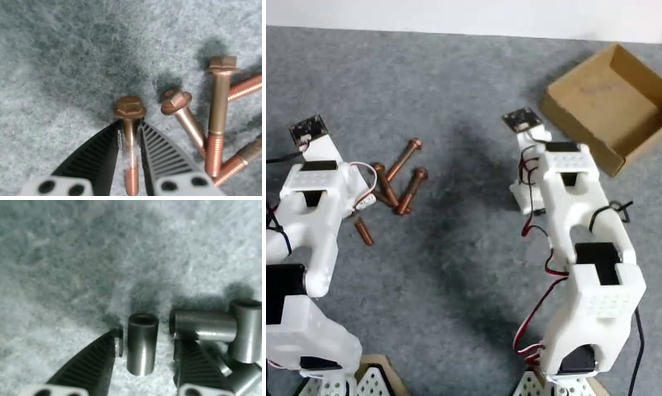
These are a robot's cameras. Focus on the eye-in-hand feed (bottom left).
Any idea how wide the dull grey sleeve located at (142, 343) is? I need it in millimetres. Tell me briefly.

The dull grey sleeve located at (142, 343): about 18 millimetres.

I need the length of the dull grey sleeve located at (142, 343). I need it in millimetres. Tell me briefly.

Roughly 40 millimetres at its longest.

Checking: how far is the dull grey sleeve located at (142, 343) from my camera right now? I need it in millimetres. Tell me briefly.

The dull grey sleeve located at (142, 343) sits about 110 millimetres away.

